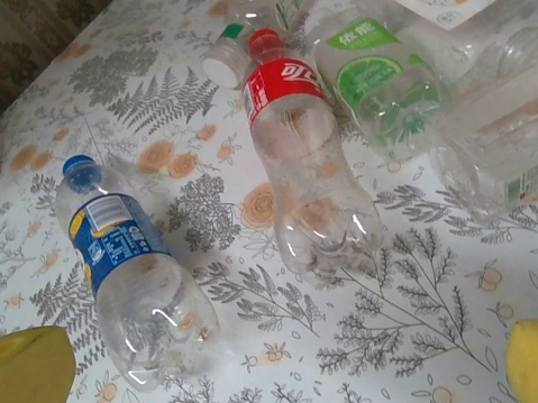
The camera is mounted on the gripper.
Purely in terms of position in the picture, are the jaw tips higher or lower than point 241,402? higher
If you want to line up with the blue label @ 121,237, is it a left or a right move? left
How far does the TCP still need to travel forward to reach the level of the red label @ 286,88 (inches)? around 9.2 inches
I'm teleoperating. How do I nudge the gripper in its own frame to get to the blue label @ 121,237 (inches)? 4.2 inches to the left, 3.4 inches down, 6.9 inches forward
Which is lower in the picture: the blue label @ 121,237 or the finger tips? the finger tips
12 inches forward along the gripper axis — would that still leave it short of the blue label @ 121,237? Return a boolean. false
